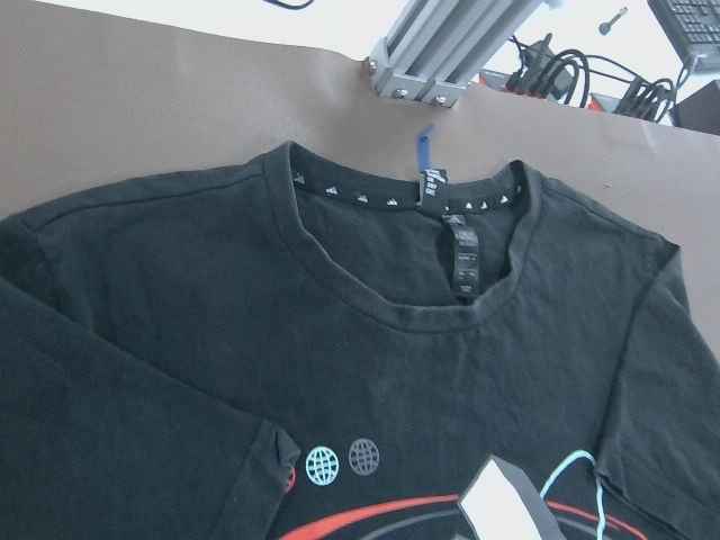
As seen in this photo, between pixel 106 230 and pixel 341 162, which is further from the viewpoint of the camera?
pixel 341 162

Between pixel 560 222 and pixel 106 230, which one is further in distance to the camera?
pixel 560 222

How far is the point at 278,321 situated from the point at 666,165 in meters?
0.42

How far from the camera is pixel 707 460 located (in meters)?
0.36

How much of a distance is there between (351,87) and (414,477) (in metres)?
0.25

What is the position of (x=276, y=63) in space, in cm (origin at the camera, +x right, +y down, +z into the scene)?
(-5.4, -13.5, 33.7)

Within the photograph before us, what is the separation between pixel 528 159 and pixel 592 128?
0.316 feet

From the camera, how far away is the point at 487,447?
0.30 m

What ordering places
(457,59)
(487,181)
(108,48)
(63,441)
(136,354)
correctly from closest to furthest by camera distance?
(63,441) < (136,354) < (108,48) < (457,59) < (487,181)

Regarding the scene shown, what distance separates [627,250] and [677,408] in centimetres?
12.5

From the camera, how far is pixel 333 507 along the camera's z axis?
0.842 ft

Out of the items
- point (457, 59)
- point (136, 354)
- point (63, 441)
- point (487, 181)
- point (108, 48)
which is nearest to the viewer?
point (63, 441)

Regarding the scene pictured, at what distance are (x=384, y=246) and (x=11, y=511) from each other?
8.71 inches

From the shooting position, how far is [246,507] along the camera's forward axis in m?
0.24

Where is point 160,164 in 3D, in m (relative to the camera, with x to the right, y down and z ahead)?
(-0.108, -0.058, 0.282)

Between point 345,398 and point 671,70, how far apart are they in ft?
2.56

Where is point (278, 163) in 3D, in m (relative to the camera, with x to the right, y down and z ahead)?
(-0.046, -0.061, 0.290)

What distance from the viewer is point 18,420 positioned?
211mm

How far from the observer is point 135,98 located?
288mm

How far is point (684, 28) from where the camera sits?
82.1 centimetres

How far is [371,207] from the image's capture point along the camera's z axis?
329mm

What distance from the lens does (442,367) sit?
12.11 inches

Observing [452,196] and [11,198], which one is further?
[452,196]
